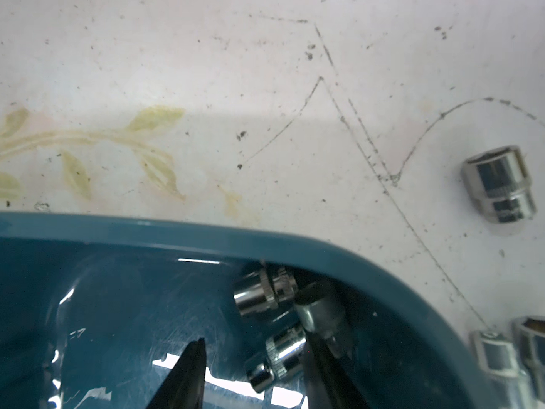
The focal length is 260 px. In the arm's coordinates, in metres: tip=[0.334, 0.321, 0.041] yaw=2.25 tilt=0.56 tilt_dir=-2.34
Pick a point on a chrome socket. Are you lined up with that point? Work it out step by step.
Chrome socket: at (498, 181)
Going straight down, the gripper lands at: (256, 332)
Error right in the picture ≈ 0.094 m
Error up in the picture ≈ 0.060 m
Picture right, in the arm's axes = (cos(yaw), sin(yaw)) = (cos(2.25), sin(2.25)) = (-0.628, 0.778)
Picture up, in the arm's axes = (-sin(yaw), cos(yaw)) = (-0.778, -0.628)
Move = error right × picture right + error up × picture up = 0.094 × (-0.628, 0.778) + 0.060 × (-0.778, -0.628) = (-0.106, 0.035) m
Target = tip + move = (0.334, 0.321) + (-0.106, 0.035) = (0.228, 0.356) m
Distance to move = √((-0.106)² + 0.035²) = 0.112 m
Lined up (within 0.02 m)? 0.112 ≥ 0.02, so no
